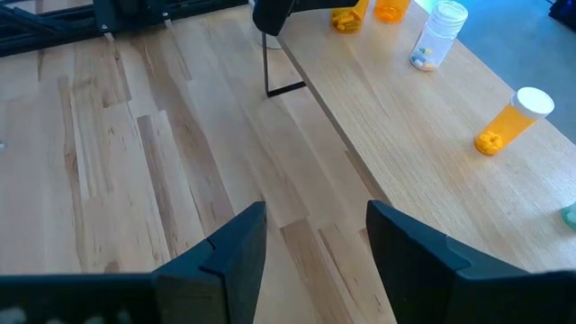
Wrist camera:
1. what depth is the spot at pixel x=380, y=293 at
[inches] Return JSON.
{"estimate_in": 13.3}
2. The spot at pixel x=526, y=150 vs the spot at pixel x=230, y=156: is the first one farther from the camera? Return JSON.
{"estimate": false}
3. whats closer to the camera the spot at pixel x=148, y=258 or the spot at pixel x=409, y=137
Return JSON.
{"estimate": "spot at pixel x=409, y=137"}
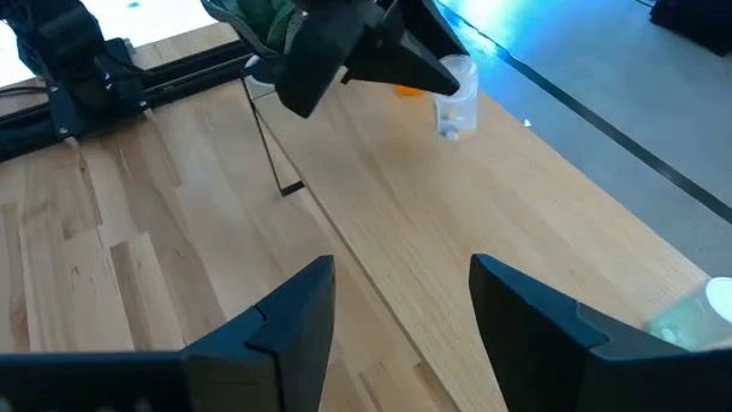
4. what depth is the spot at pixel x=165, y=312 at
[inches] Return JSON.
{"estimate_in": 16.0}
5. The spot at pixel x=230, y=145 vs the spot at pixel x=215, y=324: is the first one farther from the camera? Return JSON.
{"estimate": true}
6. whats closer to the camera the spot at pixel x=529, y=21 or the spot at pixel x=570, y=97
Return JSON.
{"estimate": "spot at pixel x=570, y=97"}
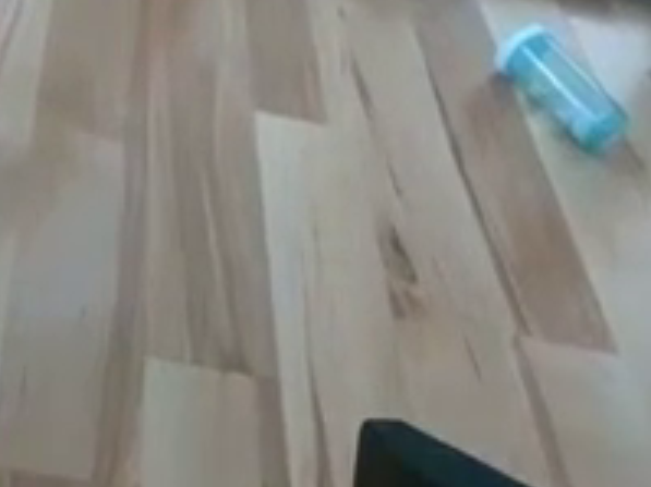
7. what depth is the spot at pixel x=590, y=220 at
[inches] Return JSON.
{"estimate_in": 18.5}
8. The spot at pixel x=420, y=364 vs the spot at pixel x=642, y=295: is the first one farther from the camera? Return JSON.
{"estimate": false}
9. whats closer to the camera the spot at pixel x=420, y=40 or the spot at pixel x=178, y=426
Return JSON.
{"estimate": "spot at pixel x=178, y=426"}
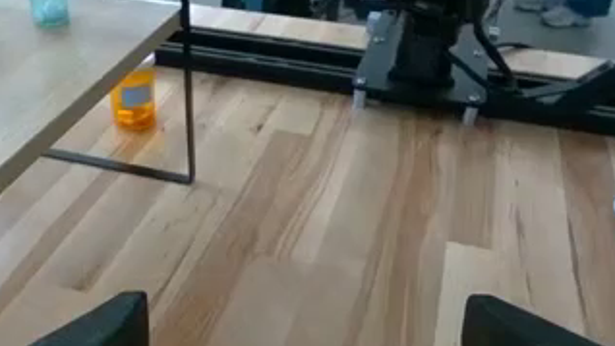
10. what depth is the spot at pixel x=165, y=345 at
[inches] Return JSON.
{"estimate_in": 14.6}
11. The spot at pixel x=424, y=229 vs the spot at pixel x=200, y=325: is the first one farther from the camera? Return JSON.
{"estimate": true}
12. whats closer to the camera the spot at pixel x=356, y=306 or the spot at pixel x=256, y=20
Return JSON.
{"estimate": "spot at pixel x=356, y=306"}
